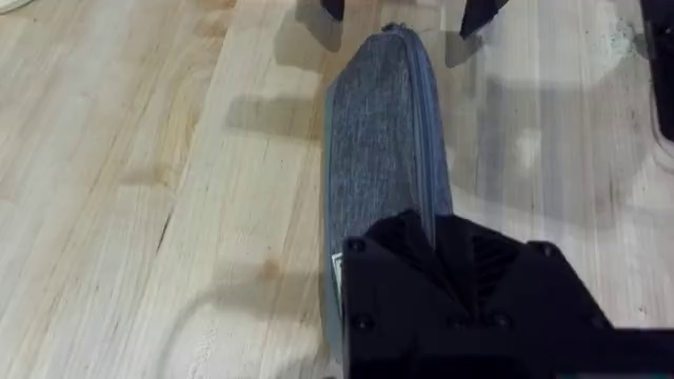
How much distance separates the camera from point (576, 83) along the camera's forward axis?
33.4 centimetres

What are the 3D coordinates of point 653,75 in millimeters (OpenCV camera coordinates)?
(280, -104, 336)

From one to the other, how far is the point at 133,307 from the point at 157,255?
0.038 meters

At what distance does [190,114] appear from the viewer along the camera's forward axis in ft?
1.047

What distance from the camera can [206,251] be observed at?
28.0 centimetres

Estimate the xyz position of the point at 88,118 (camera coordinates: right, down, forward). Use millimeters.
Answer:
(-202, -62, 316)

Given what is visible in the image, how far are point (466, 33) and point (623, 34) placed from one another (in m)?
0.175

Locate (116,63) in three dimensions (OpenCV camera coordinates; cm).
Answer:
(-19.0, -11.3, 33.5)

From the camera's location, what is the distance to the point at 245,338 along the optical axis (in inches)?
10.24

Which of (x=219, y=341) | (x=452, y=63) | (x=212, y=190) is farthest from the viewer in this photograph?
(x=452, y=63)

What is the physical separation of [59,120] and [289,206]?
8.10 inches

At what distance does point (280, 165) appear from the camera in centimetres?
30.4

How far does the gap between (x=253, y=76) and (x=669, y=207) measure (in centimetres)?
35.0

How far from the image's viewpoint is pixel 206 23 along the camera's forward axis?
0.351m

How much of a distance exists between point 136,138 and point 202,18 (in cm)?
13.0

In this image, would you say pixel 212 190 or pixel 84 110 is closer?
pixel 212 190

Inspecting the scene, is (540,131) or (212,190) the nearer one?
(212,190)

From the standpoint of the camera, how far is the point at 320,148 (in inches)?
12.19

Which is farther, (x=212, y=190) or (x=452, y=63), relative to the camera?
(x=452, y=63)

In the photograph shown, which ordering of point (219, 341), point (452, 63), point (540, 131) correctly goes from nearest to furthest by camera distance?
point (219, 341) < point (540, 131) < point (452, 63)

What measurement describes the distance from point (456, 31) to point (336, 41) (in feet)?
0.364

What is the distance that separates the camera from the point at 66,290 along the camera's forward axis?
27.0 centimetres

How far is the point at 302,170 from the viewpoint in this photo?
0.303 m
